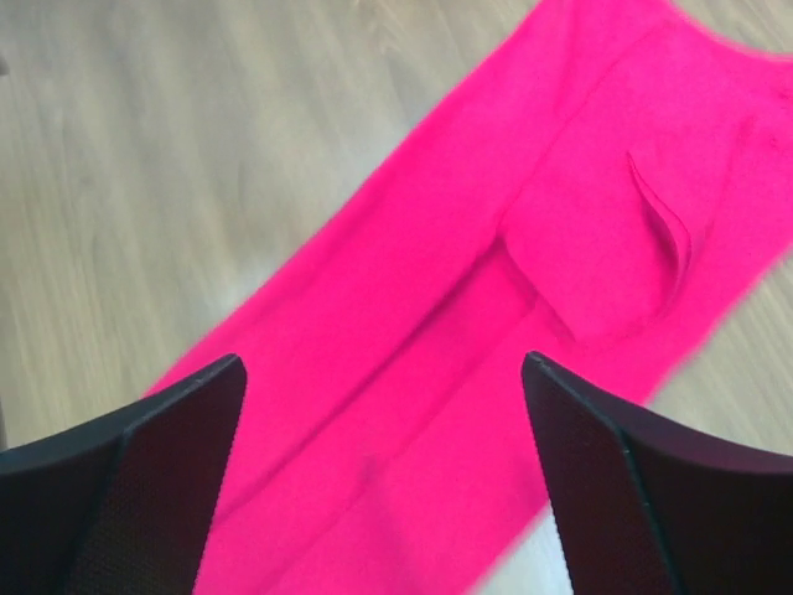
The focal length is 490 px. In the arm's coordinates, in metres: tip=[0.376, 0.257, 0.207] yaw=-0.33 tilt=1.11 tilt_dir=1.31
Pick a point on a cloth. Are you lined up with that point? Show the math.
Cloth: pixel (585, 205)
Going straight down, the gripper lands at: (427, 392)
Gap right in the picture ≈ 0.113 m
Gap up in the picture ≈ 0.124 m
Picture right, in the arm's axes = (cos(yaw), sin(yaw)) = (cos(-0.33), sin(-0.33)) = (0.946, -0.324)
Picture up, in the arm's axes = (-sin(yaw), cos(yaw)) = (0.324, 0.946)
Move = gap right × picture right + gap up × picture up = 0.113 × (0.946, -0.324) + 0.124 × (0.324, 0.946) = (0.147, 0.081) m
New position = tip + move = (0.376, 0.257) + (0.147, 0.081) = (0.523, 0.338) m
Distance to move = √(0.147² + 0.081²) = 0.168 m
Lined up (within 0.02 m)? 0.168 ≥ 0.02, so no
